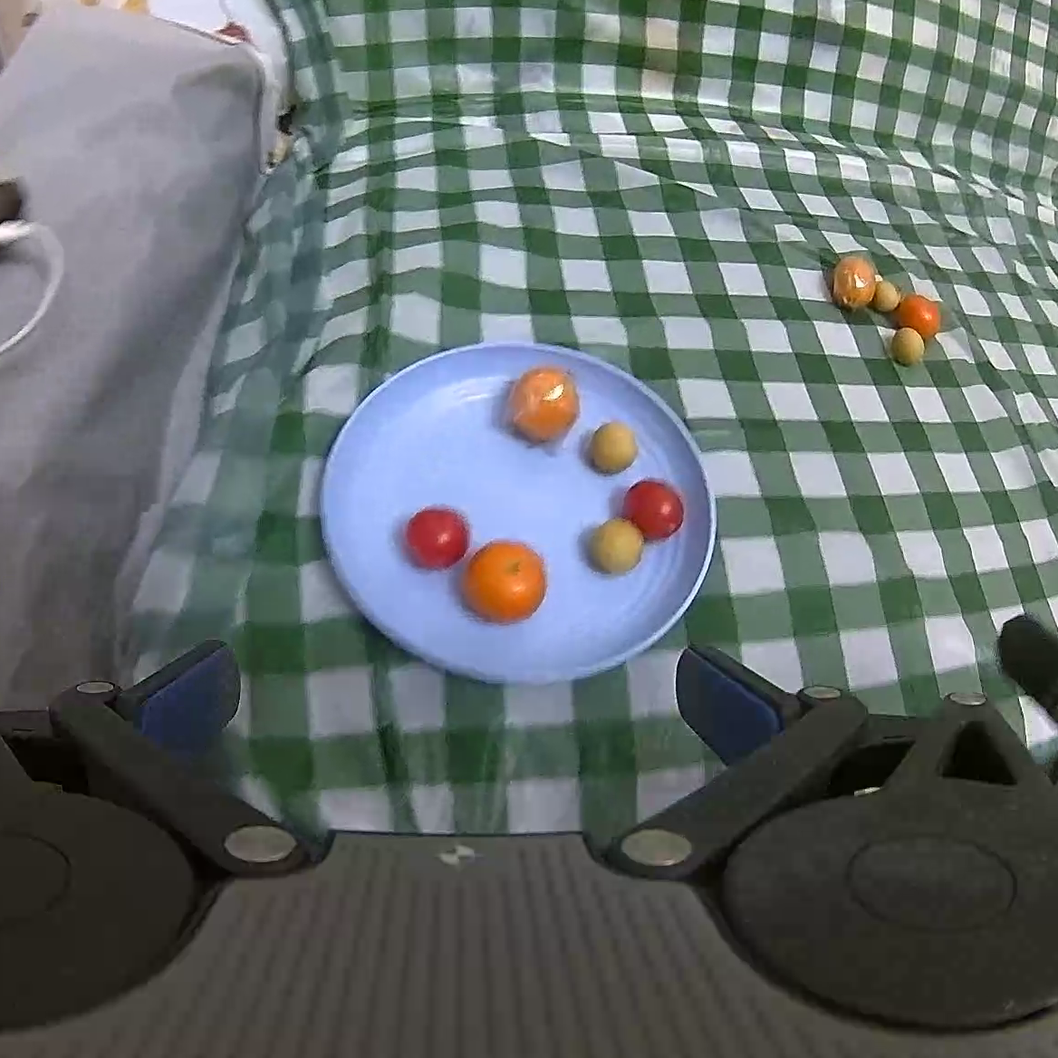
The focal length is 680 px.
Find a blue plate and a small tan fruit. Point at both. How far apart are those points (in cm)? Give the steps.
Blue plate: at (428, 438), depth: about 37.1 cm
Small tan fruit: at (614, 544), depth: about 32.4 cm
Difference across the image: about 10.8 cm
Depth difference = 37.1 - 32.4 = 4.7 cm
Distance = sqrt(difference across the image^2 + depth difference^2) = sqrt(10.8^2 + 4.7^2) = 11.8 cm
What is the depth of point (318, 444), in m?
0.355
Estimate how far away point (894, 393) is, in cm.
40.5
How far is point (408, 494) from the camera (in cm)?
35.2
